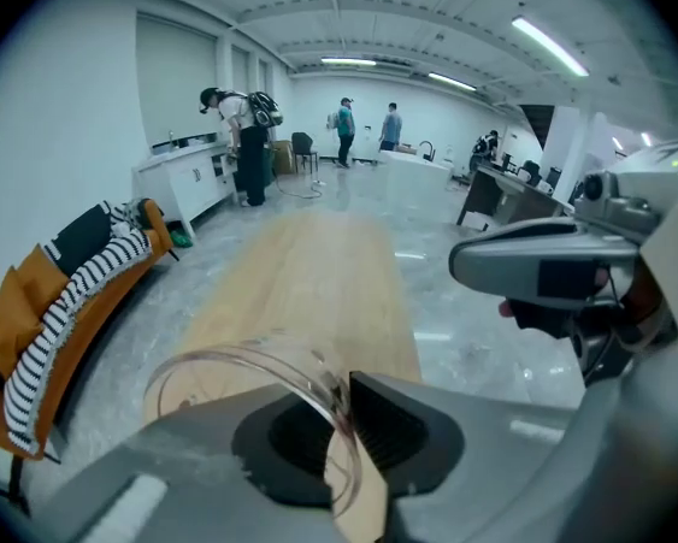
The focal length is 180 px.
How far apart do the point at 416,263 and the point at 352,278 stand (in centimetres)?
100.2

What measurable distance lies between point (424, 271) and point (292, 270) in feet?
3.498

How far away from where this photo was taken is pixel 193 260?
3.880 ft

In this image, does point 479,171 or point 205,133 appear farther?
point 205,133

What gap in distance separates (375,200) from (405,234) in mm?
871

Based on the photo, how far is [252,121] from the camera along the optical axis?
140.6cm

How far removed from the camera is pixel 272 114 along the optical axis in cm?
137.1

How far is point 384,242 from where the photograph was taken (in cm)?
61.9

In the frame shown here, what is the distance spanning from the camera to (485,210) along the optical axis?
163.6 cm

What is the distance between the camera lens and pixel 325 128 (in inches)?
159.49

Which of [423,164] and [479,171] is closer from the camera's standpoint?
[479,171]

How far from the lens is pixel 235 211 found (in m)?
1.864

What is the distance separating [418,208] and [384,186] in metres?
0.533

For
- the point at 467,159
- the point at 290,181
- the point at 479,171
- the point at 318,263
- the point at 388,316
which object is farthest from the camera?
the point at 467,159

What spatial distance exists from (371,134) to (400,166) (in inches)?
126.87

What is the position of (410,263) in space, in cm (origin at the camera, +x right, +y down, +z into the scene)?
(52.7, -6.5, 130.1)

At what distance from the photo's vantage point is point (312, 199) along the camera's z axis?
2.190 meters

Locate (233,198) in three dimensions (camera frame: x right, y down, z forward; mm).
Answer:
(-1337, -943, 2041)

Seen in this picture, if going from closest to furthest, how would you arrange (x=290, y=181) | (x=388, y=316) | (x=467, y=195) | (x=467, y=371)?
(x=388, y=316) → (x=467, y=371) → (x=467, y=195) → (x=290, y=181)

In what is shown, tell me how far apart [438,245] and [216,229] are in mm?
2098

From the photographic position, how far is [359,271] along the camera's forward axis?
0.490m

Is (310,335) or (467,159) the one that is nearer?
(310,335)

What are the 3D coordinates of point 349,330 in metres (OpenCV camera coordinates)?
(0.022, 0.118, 0.352)
